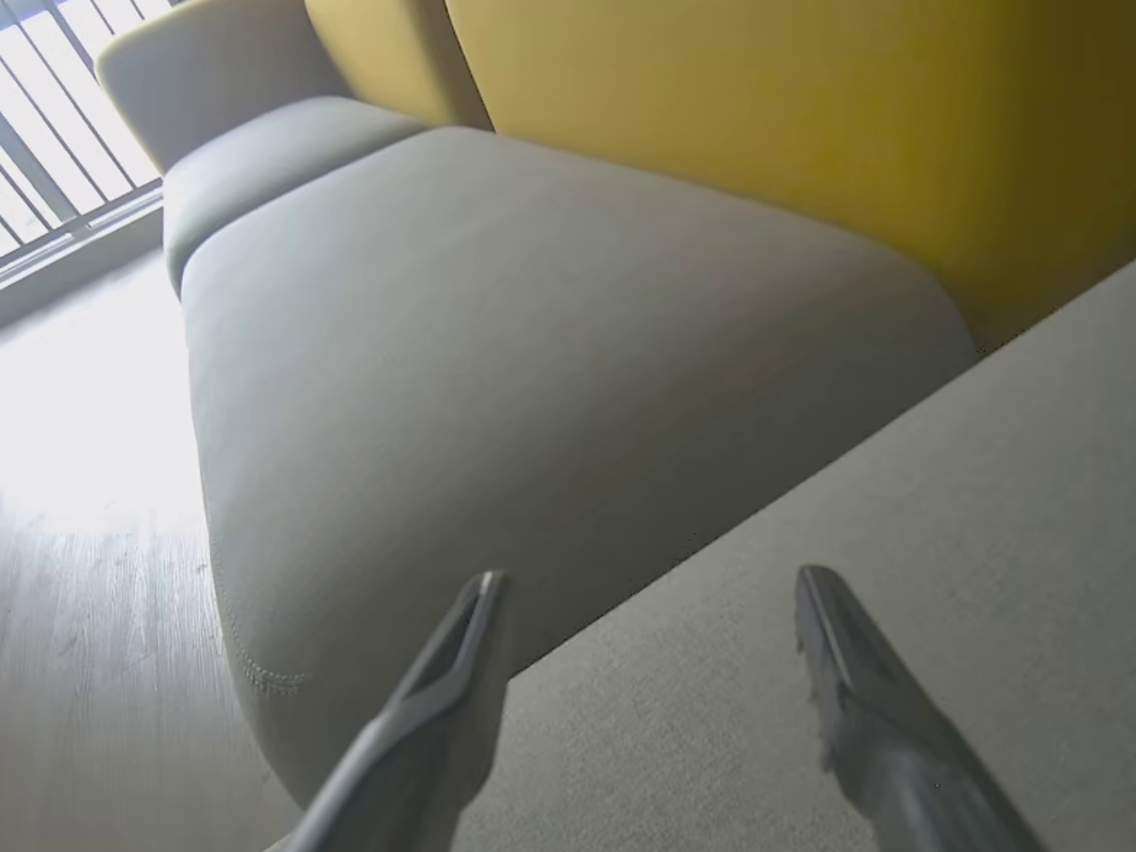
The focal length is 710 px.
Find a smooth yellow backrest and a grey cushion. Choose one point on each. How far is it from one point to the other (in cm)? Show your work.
Smooth yellow backrest: at (1003, 119), depth: about 44.8 cm
Grey cushion: at (287, 148), depth: about 136.3 cm
Difference across the image: about 101.3 cm
Depth difference = 136.3 - 44.8 = 91.5 cm
Distance = sqrt(difference across the image^2 + depth difference^2) = sqrt(101.3^2 + 91.5^2) = 136.5 cm
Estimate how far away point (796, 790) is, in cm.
23.4
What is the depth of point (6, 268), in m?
2.374
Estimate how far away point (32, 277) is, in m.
2.330
